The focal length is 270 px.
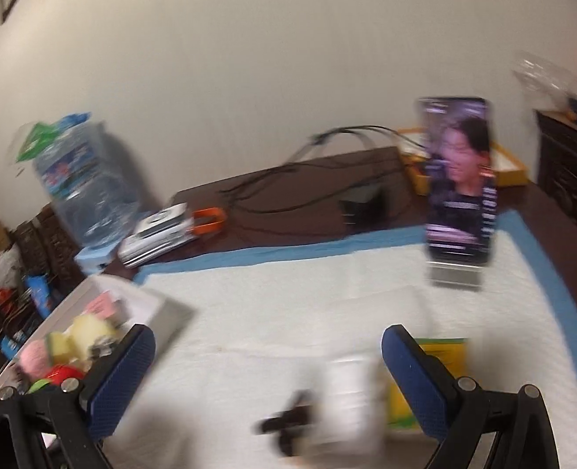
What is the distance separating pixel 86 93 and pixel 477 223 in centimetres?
110.6

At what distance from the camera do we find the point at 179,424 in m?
0.18

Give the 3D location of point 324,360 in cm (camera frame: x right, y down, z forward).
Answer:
(3.2, 10.4, 20.8)

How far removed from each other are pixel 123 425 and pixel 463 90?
2.822 feet

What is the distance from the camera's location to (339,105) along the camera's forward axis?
0.60 m

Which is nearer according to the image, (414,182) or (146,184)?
(414,182)

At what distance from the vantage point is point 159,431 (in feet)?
0.57

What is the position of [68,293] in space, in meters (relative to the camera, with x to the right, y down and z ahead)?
(-1.181, 0.304, 1.082)

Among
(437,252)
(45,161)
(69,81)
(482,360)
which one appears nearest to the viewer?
(482,360)

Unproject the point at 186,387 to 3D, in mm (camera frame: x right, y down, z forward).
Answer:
(-95, 144, 213)

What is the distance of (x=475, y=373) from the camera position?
15.0cm

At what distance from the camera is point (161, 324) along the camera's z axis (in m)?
0.26

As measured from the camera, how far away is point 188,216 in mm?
460

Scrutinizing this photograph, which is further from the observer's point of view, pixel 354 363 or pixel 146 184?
pixel 146 184

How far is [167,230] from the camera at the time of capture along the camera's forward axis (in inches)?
17.21

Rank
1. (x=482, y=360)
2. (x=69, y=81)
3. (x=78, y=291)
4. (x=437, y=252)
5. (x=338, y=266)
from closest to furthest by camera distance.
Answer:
(x=482, y=360)
(x=437, y=252)
(x=338, y=266)
(x=78, y=291)
(x=69, y=81)

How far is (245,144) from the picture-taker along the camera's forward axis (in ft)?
2.31

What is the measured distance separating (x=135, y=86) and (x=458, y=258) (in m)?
0.88

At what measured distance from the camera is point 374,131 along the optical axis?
61.6cm

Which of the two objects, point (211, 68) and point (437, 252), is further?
point (211, 68)

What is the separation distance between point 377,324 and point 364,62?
1.893ft

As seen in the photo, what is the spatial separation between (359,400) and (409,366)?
2.51 inches

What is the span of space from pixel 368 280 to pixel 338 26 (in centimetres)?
56.8
